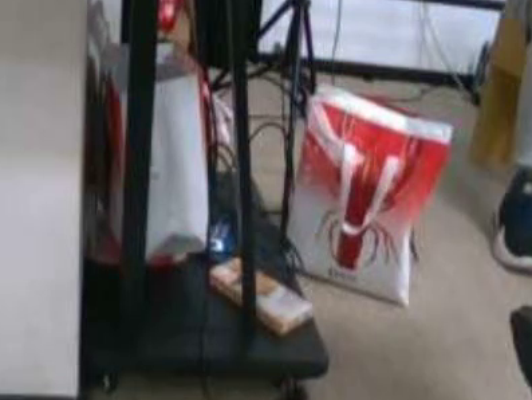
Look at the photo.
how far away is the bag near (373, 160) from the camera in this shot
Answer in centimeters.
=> 132.4 cm.
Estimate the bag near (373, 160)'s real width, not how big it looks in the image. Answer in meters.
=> 0.255 m.
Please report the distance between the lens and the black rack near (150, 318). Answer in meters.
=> 1.115 m.
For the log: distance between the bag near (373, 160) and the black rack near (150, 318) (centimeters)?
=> 54.1 cm.
